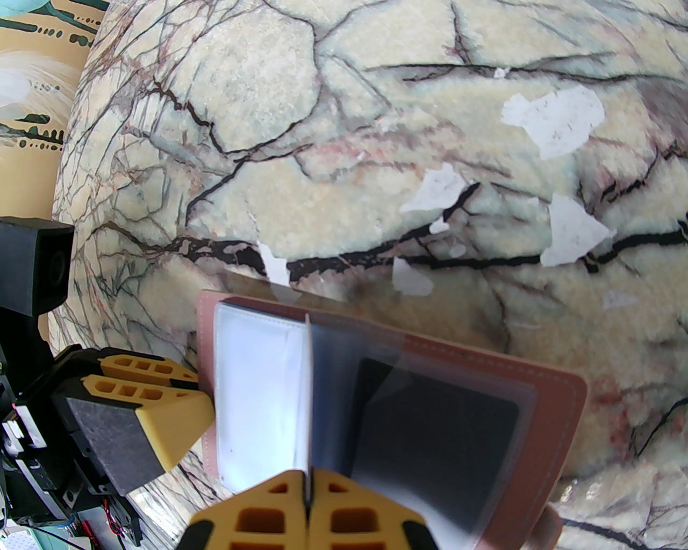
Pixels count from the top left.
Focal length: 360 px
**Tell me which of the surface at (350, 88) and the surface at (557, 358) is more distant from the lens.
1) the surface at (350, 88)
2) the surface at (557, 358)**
1) the surface at (350, 88)

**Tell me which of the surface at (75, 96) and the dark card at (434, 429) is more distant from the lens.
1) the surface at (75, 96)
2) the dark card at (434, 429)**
1) the surface at (75, 96)

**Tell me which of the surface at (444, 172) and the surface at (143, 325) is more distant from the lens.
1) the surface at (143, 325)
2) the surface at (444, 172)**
1) the surface at (143, 325)

